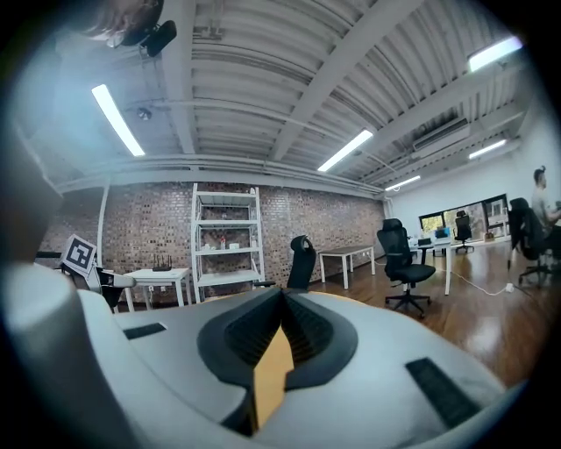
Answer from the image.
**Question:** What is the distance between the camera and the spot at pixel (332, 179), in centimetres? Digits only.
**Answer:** 323.0

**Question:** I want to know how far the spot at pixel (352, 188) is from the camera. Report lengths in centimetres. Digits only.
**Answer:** 400.3

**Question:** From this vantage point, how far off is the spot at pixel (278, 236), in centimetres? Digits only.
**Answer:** 276.1

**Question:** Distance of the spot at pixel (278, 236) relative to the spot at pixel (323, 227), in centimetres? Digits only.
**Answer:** 128.3

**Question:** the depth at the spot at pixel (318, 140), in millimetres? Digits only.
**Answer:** 2369

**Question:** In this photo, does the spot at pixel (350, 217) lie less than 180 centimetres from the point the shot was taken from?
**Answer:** Nope

